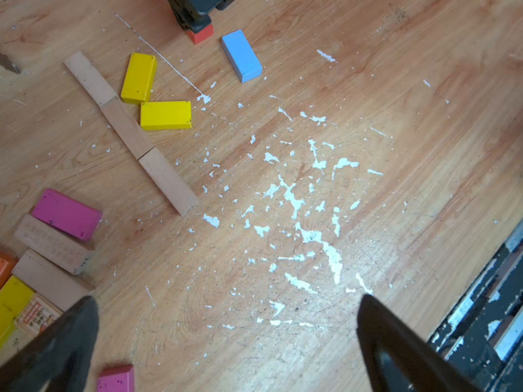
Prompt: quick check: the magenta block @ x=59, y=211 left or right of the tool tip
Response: Left

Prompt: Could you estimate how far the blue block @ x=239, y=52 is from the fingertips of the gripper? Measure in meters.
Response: About 0.293m

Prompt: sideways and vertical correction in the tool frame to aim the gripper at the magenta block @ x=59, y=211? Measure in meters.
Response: Left: 0.172m, down: 0.071m

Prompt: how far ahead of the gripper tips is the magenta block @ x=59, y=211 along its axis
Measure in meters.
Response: About 0.150m

